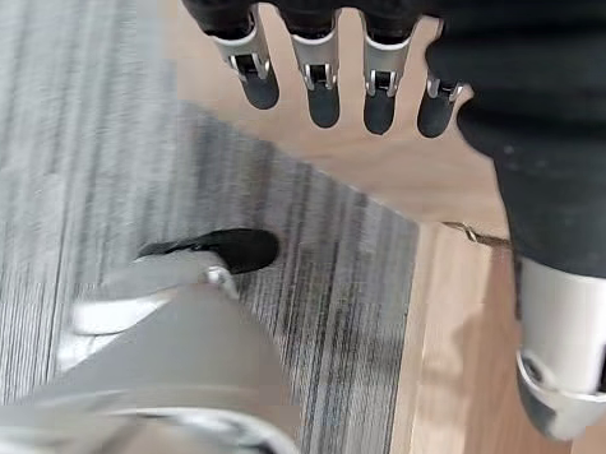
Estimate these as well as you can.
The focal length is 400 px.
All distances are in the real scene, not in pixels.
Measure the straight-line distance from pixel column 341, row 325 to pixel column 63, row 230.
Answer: around 41.5 cm
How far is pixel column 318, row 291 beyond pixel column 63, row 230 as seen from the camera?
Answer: around 9.8 cm
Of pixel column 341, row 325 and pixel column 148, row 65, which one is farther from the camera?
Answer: pixel column 341, row 325
